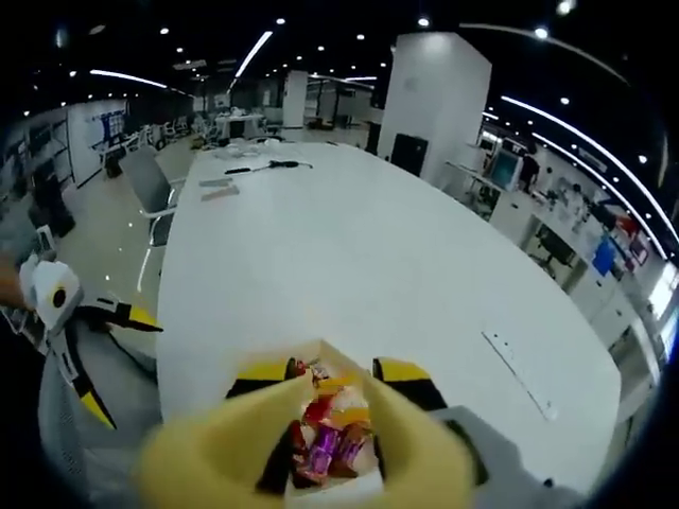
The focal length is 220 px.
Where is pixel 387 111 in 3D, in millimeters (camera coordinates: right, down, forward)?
(768, -2098, 2611)

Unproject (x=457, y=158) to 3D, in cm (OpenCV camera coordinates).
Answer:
(142.6, -115.4, 208.8)

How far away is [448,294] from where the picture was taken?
1.443 ft

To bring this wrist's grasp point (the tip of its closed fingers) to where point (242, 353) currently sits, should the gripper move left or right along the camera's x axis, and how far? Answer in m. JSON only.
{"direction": "left", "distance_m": 0.146}

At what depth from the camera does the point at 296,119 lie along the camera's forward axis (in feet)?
17.15

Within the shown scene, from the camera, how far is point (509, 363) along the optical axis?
11.88 inches

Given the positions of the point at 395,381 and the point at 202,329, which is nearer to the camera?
the point at 395,381

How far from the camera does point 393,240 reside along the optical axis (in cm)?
57.4

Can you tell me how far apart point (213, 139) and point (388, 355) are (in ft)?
17.39

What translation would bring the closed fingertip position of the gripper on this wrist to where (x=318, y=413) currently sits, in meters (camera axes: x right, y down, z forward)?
(-0.030, 0.130, 0.093)

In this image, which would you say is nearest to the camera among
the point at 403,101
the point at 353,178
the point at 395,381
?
the point at 395,381

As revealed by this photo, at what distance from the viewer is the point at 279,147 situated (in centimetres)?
128.1

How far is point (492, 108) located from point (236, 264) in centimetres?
653.2

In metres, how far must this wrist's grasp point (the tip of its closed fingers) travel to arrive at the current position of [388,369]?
0.04

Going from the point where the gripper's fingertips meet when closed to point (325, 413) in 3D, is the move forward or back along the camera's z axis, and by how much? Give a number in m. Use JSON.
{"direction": "forward", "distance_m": 0.094}

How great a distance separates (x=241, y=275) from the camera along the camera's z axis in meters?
0.41

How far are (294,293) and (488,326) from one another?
1.347 feet

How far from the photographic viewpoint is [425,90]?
1.99 metres

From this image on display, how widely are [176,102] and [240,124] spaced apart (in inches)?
96.07

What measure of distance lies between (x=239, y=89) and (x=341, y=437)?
664.0cm

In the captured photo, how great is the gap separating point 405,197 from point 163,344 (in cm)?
89.7

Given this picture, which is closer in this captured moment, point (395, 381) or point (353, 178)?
point (395, 381)

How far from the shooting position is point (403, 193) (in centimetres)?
88.1

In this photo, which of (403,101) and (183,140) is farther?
(183,140)

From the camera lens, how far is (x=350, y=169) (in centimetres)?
104.6

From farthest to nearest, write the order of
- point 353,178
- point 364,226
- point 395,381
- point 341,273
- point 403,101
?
point 403,101 → point 353,178 → point 364,226 → point 341,273 → point 395,381

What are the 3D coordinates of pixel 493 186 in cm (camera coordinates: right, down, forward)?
(154.9, -70.3, 166.4)
